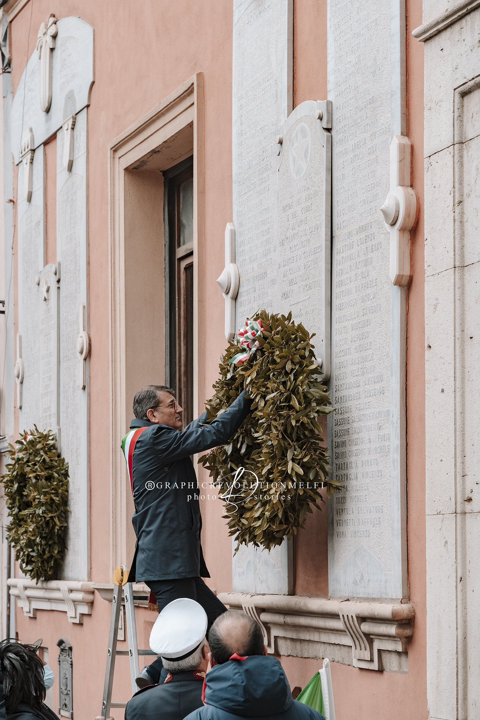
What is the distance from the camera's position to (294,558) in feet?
35.8

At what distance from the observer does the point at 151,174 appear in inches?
659

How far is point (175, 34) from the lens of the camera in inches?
581

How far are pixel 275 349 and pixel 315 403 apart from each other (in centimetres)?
37

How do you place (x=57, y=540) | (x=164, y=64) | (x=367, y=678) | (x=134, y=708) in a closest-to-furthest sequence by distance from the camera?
1. (x=134, y=708)
2. (x=367, y=678)
3. (x=164, y=64)
4. (x=57, y=540)

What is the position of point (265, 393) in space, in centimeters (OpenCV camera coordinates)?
(13, 16, 1002)

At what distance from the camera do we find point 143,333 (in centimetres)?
1634

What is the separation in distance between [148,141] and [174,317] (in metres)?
1.65

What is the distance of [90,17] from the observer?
18016 millimetres

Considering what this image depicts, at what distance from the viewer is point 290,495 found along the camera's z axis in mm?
9805

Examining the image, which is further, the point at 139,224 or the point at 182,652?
the point at 139,224

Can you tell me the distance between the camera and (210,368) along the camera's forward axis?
1340cm

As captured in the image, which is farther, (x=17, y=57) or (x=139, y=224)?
(x=17, y=57)

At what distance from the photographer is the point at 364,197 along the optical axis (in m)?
9.89

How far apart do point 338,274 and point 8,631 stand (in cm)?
1196

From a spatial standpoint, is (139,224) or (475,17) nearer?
(475,17)

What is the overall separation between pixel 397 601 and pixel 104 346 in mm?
8125

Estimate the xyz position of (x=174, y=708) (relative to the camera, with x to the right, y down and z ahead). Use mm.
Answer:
(-244, 1299, 7547)

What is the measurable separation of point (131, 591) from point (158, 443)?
176 centimetres

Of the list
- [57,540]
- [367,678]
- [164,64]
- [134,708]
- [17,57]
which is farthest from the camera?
[17,57]

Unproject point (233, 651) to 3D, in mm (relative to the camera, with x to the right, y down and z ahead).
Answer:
(-21, 939, 6516)

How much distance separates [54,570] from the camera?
1847 cm

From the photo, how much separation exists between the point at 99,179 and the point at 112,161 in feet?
1.93
